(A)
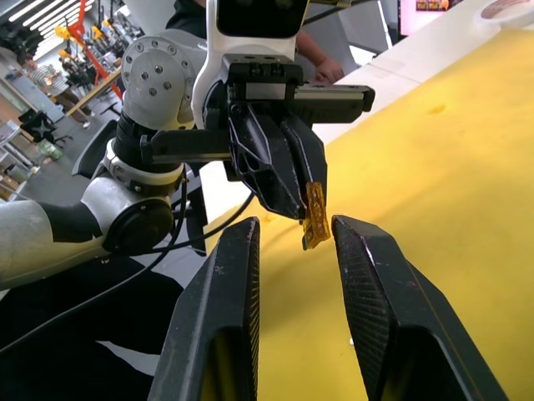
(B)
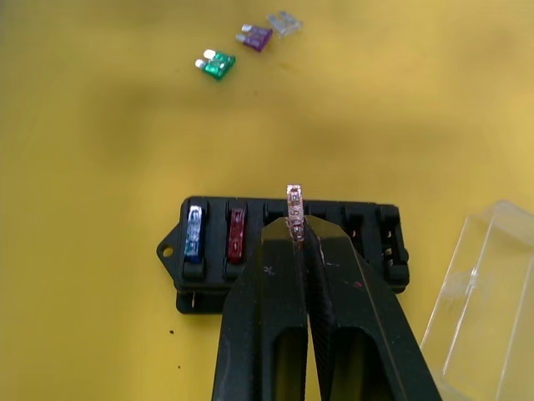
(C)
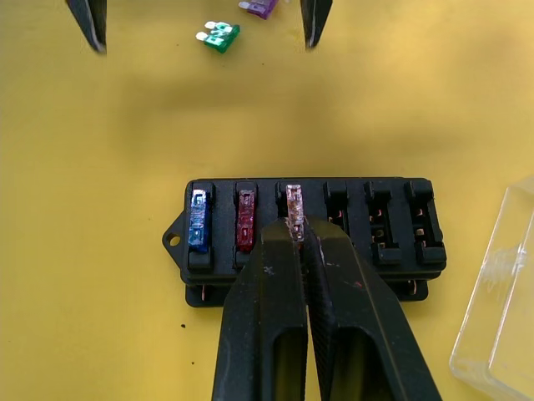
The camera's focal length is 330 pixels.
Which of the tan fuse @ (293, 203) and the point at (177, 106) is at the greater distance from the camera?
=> point at (177, 106)
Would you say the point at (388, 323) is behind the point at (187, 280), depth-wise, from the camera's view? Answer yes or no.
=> No
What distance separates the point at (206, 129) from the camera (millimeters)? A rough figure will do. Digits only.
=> 153
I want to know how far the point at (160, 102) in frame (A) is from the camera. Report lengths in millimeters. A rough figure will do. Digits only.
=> 242
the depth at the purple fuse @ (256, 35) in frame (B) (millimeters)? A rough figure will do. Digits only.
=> 197
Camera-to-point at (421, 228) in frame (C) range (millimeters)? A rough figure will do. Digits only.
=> 123
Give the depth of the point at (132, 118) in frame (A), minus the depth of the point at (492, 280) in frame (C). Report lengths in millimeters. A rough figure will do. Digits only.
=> 118
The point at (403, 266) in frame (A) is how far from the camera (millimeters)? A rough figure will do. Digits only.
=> 69
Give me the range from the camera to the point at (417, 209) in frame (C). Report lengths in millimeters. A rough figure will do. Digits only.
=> 125
